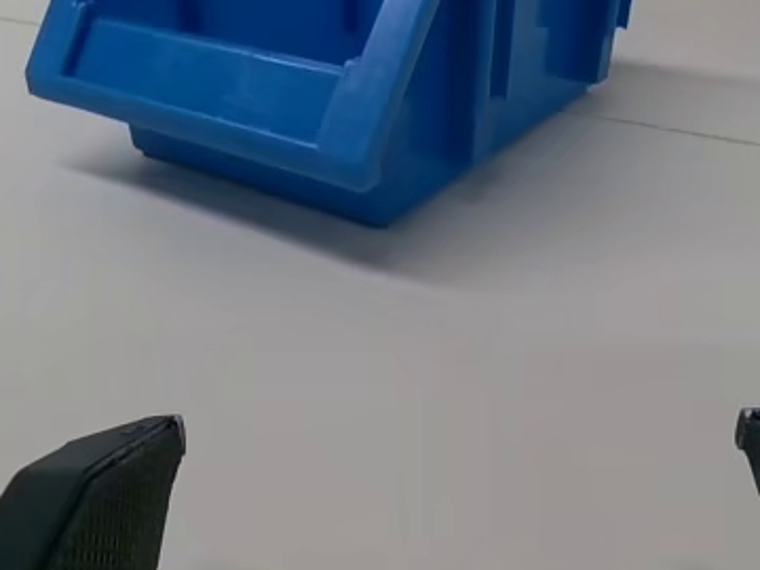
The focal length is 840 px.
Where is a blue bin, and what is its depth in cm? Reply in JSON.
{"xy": [391, 43], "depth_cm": 20.0}
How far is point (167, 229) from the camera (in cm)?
24.1
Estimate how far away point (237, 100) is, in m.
0.217
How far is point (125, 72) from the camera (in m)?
0.237
